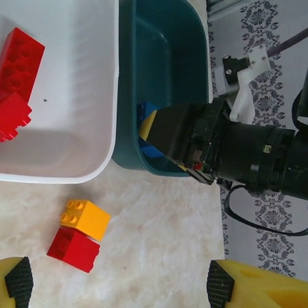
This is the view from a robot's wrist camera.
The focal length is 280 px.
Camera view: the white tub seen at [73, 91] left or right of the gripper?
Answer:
Left.
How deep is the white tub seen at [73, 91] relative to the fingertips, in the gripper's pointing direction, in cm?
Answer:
The white tub seen at [73, 91] is 25.2 cm ahead.
